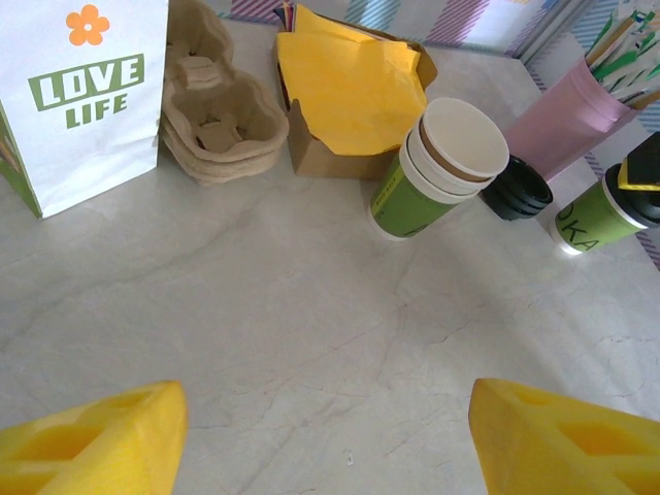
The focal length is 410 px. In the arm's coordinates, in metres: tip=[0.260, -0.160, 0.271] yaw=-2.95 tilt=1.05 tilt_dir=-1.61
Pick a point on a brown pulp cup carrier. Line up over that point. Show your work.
Brown pulp cup carrier: at (225, 128)
Where the gripper would land: (199, 468)
Offset right in the image: about -0.024 m, after correcting for the viewing angle (in raw pixels, the point is right of the landing spot)
Offset up in the image: about 0.300 m
Image right, in the arm's axes = (cos(yaw), sin(yaw)) = (cos(-2.95), sin(-2.95)) = (-0.982, -0.190)
Image up, in the arm's axes = (-sin(yaw), cos(yaw)) = (0.190, -0.982)
Move = offset right * image right + offset up * image up = -0.024 * (-0.982, -0.190) + 0.300 * (0.190, -0.982) = (0.081, -0.290) m
Goal = tip + move = (0.260, -0.160) + (0.081, -0.290) = (0.341, -0.450) m
Distance to move = sqrt(0.081^2 + (-0.290)^2) = 0.301 m
Lined up already (within 0.02 m)? 0.301 >= 0.02, so no
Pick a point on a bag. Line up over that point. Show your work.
Bag: at (80, 67)
Where the gripper would land: (199, 468)
Offset right in the image: about -0.121 m
Offset up in the image: about 0.211 m
Image right, in the arm's axes = (cos(yaw), sin(yaw)) = (cos(-2.95), sin(-2.95)) = (-0.982, -0.190)
Image up, in the arm's axes = (-sin(yaw), cos(yaw)) = (0.190, -0.982)
Move = offset right * image right + offset up * image up = -0.121 * (-0.982, -0.190) + 0.211 * (0.190, -0.982) = (0.159, -0.184) m
Goal = tip + move = (0.260, -0.160) + (0.159, -0.184) = (0.419, -0.344) m
Distance to move = sqrt(0.159^2 + (-0.184)^2) = 0.243 m
Lined up already (within 0.02 m)? 0.243 >= 0.02, so no
